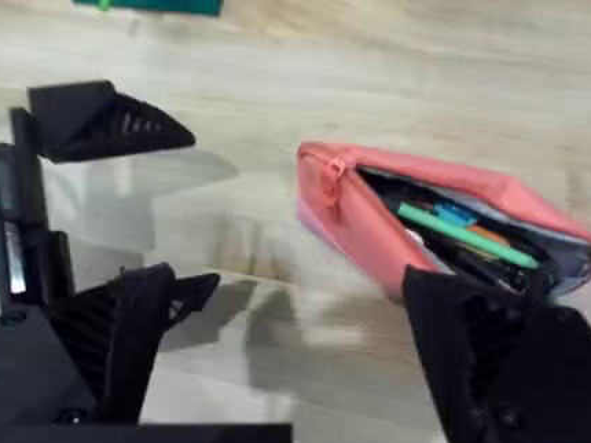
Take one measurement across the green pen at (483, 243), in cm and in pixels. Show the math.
True size ~ 11.2 cm
Edge pixels: (397, 207), (538, 266)
Size in the image = sqrt((538 - 397)**2 + (266 - 207)**2) = 153 px
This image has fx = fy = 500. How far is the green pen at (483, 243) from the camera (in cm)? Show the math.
Depth = focal length * true size / size in the image = 500 * 11.2 / 153 = 36.6 cm
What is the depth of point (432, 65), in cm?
44.7
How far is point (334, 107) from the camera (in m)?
0.454
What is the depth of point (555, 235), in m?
0.330
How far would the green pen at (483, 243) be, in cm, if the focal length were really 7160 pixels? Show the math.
Depth = focal length * true size / size in the image = 7160 * 11.2 / 153 = 524.1 cm
